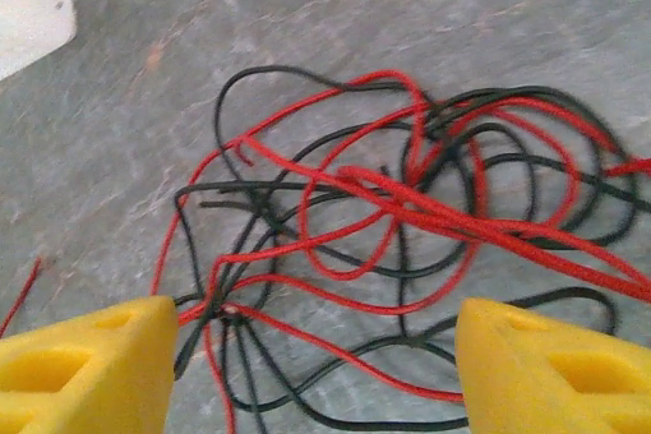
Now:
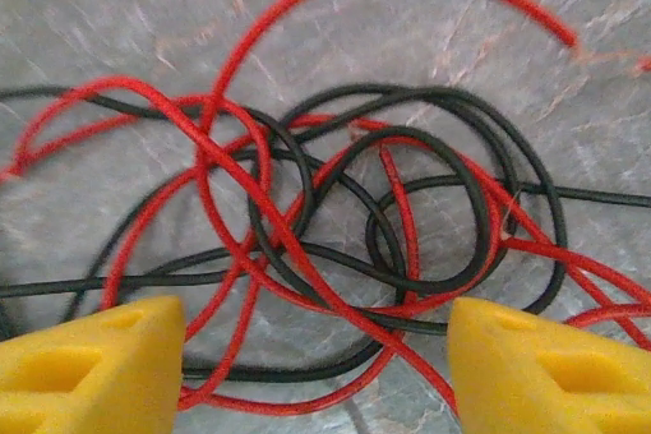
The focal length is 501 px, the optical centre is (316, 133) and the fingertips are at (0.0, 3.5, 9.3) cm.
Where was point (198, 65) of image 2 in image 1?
[512, 31]
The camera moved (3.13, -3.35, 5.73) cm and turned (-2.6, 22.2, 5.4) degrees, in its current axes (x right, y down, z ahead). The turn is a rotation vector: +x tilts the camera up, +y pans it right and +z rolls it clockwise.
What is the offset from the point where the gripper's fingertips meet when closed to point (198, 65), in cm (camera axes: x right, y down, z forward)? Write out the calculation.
Match in image 1: (512, 31)
Lens distortion: small
With the camera's turn undone = (512, 31) rotated by (2.6, -22.2, -5.4) degrees = (299, 6)
Shift in x = 299 - 198 = 101 px
Pixels from centre = 299 - 316 = -17 px
Depth = (focal length * move right - pixels from centre * move ahead) / shift = (501 * 3.13 - (-17) * 5.73) / 101 = (1568.13 - (-97.41)) / 101 = 1665.54 / 101 = 16.5 cm
Right of the camera = (x - centre x) * depth / focal length = (198 - 316) * 16.5 / 501 = -3.9 cm
Down from the camera = (y - centre y) * depth / focal length = (65 - 133) * 16.5 / 501 = -2.2 cm
Offset = (right, down, depth) - fingertips = (-3.9, -2.2, 16.5) - (0.0, 3.5, 9.3) = (-3.9, -5.7, 7.2) cm
Between the fingers? no
